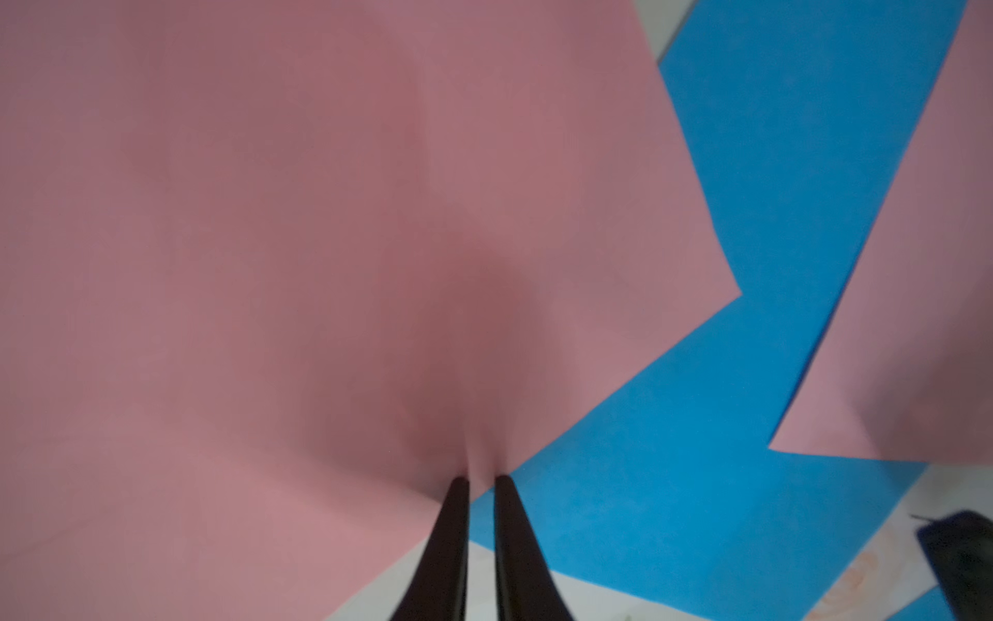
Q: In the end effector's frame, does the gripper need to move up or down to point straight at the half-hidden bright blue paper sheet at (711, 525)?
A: down
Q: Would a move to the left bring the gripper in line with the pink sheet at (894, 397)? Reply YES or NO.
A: NO
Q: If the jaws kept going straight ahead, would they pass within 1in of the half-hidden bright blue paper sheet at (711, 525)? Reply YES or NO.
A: NO
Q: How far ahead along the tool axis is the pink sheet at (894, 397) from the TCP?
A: 1.1in
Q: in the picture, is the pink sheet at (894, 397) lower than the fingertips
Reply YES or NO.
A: NO
